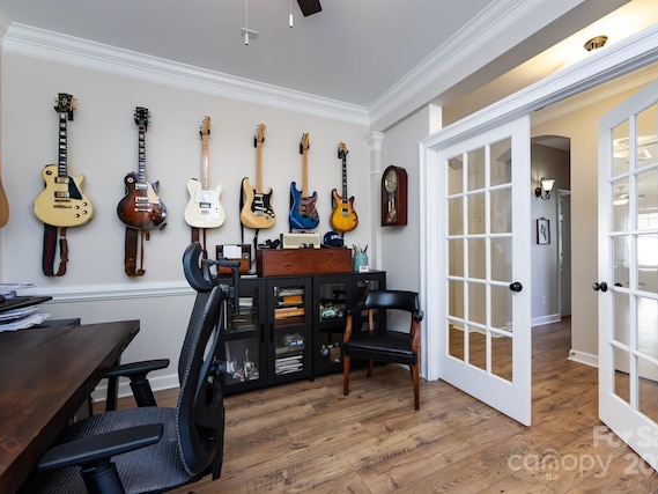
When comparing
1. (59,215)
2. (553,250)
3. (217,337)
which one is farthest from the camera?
(553,250)

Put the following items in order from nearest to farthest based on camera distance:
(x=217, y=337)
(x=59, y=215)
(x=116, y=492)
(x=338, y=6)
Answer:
(x=116, y=492) → (x=217, y=337) → (x=338, y=6) → (x=59, y=215)

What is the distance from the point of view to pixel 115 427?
1.12 metres

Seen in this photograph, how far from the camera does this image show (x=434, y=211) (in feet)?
8.08

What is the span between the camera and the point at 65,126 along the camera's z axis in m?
2.15

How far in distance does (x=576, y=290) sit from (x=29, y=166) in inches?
186

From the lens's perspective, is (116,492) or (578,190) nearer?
(116,492)

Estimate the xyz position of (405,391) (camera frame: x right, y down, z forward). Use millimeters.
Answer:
(598, 1122, 2297)

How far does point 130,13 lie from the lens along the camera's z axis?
1.91 m

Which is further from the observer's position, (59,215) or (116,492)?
(59,215)

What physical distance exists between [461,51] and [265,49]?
4.59ft

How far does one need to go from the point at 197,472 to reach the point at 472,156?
237 centimetres

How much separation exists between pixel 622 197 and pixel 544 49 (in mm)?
994

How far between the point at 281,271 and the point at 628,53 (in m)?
2.37

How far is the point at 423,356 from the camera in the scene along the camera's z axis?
2.52m

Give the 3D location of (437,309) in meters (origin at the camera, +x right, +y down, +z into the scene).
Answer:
(0.92, 0.52, 2.47)

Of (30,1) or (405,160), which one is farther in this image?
(405,160)

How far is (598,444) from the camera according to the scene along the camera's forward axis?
162 cm

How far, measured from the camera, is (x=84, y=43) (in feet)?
7.21

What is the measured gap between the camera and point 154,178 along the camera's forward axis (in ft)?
7.97

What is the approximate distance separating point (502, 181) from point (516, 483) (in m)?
1.71

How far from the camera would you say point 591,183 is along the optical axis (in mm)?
2799

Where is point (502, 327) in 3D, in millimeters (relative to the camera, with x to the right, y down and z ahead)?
(1194, 555, 1999)
